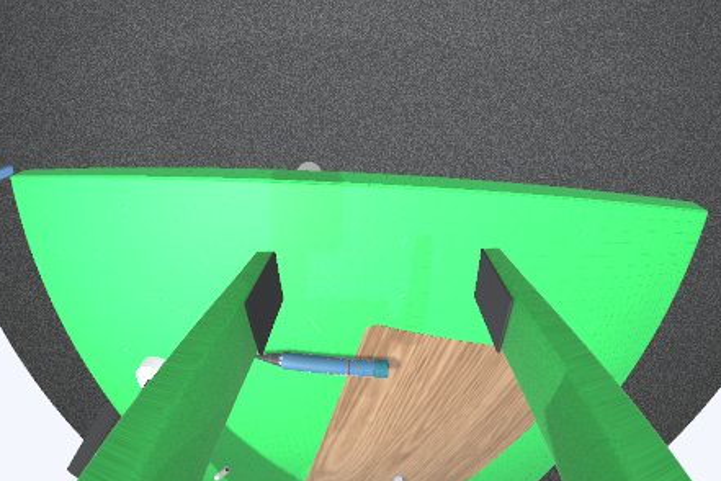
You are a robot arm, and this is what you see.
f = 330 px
lateral delta fingertips to the marker at 327,364
Answer in a sentence.
Answer:
The off-center distance of the marker at 327,364 from the gripper centerline is 1.7 inches left.
alignment move for the surface at 282,455? Answer in a sentence.
Answer:
The horizontal and vertical correction to target the surface at 282,455 is 5.5 inches left and 15.5 inches down.
How distant is the surface at 18,190 from the gripper fingertips? Answer in a sentence.
Answer:
The separation between the fingertips and the surface at 18,190 measures 17.1 inches.
State the lateral offset of the surface at 510,224 with respect to the gripper tips. Answer in a sentence.
Answer:
Lining my fingers up with the surface at 510,224 takes a sideways move of 3.8 inches right.
Point the gripper at the marker at 327,364: going by the camera picture, up or down? Answer in a sentence.
Answer:
To point straight at the marker at 327,364, the robot's hand shifts in its camera picture down.
